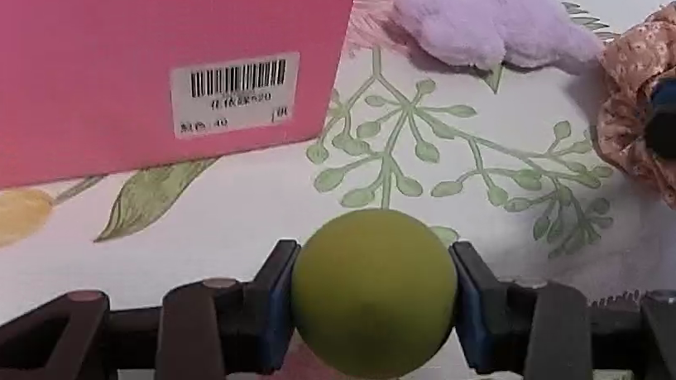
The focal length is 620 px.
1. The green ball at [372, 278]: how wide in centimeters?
3.2 centimeters.
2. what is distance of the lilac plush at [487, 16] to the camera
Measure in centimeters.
31.9 centimeters.
